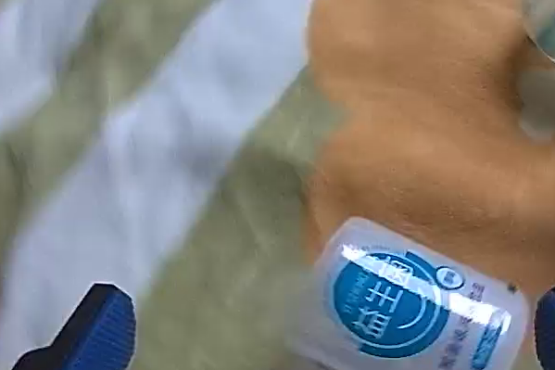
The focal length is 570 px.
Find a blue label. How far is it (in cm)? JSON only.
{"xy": [387, 296], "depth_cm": 15.1}
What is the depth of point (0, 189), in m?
0.25
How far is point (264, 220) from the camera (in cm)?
23.2
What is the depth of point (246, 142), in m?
0.25
